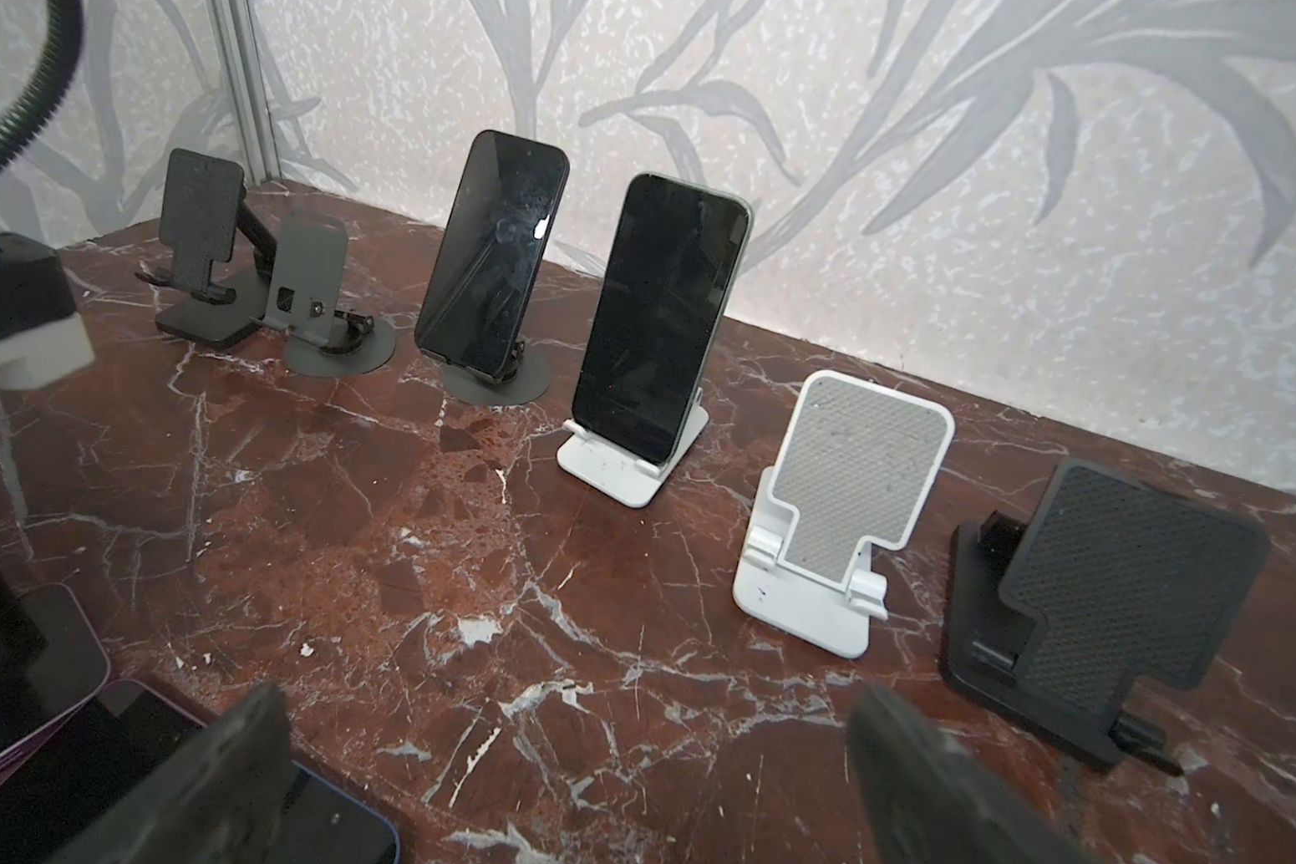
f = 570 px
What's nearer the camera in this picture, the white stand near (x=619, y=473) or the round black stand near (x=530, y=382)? the white stand
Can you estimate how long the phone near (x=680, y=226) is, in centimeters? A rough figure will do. 14 centimeters
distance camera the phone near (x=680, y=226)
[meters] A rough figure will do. 0.30 meters
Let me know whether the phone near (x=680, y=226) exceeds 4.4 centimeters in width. yes
